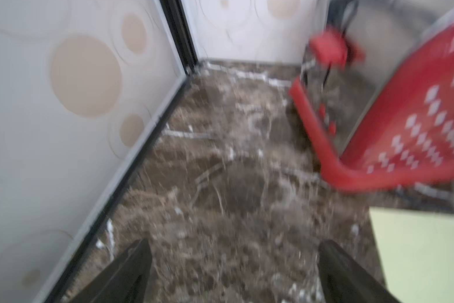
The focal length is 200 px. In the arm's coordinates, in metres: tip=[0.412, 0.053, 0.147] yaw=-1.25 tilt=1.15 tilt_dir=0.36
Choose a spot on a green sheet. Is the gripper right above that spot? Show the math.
Green sheet: at (448, 256)
Going straight down, the gripper lands at: (247, 279)
Offset right in the picture ~ 0.198 m
Offset up in the picture ~ 0.013 m
Picture right, in the arm's axes = (cos(yaw), sin(yaw)) = (cos(-1.25), sin(-1.25)) = (0.315, -0.949)
Picture up, in the arm's axes = (-sin(yaw), cos(yaw)) = (0.949, 0.315)
Move = offset right * picture right + offset up * picture up = 0.198 * (0.315, -0.949) + 0.013 * (0.949, 0.315) = (0.075, -0.184) m
New position = tip + move = (0.412, 0.053) + (0.075, -0.184) = (0.487, -0.131) m
Length of the move = sqrt(0.075**2 + (-0.184)**2) = 0.199 m
Lined up (within 0.02 m)? 0.199 >= 0.02, so no
